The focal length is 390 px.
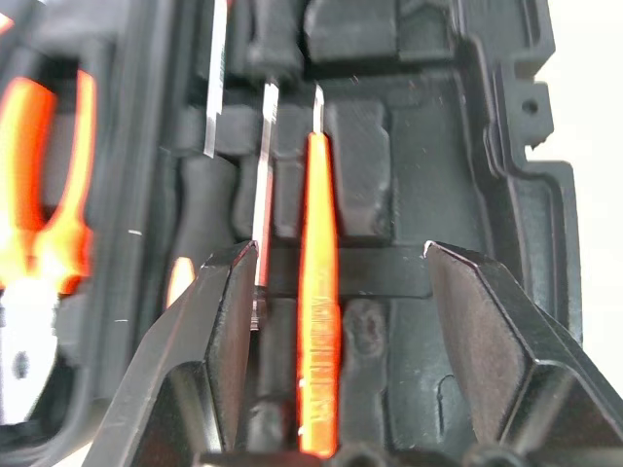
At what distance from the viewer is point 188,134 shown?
14.6 centimetres

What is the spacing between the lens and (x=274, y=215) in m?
0.134

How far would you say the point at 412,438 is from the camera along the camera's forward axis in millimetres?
119

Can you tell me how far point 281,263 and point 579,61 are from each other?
13.9 cm

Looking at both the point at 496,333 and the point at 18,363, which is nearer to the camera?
the point at 496,333

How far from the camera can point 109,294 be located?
0.131 m

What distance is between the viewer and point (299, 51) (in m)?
0.145

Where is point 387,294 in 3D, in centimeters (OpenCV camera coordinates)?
(2.6, 1.9, 12.9)

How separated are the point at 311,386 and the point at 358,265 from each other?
1.73 inches

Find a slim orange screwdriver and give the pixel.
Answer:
(320, 322)

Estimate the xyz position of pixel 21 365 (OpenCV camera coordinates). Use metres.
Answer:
(-0.102, 0.046, 0.136)

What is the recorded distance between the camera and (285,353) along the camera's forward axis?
12.6 cm

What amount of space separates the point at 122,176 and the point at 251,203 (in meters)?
0.050

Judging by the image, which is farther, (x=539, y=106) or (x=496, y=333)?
(x=539, y=106)

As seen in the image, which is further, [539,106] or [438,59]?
[438,59]

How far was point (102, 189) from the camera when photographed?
14.1 cm

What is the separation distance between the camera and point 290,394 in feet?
0.401

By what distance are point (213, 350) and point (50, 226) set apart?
113 mm
